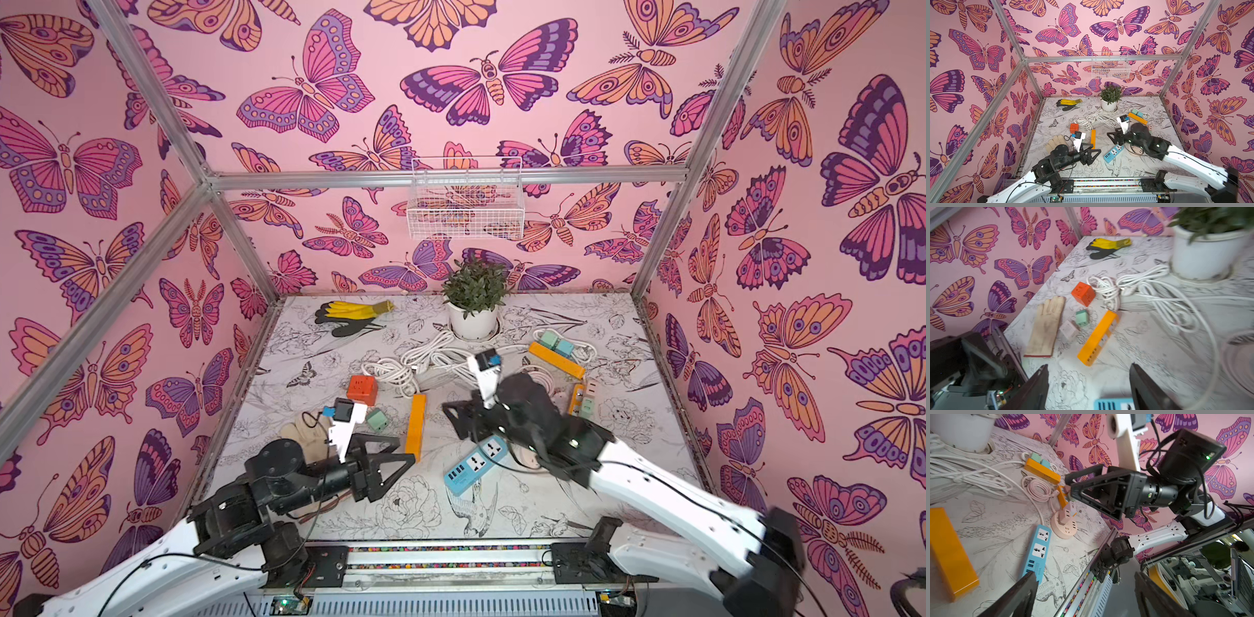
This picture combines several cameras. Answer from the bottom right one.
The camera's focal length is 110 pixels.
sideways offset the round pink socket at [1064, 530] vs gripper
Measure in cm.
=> Left by 8.2 cm
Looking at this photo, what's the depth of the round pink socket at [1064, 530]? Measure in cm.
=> About 41.5 cm
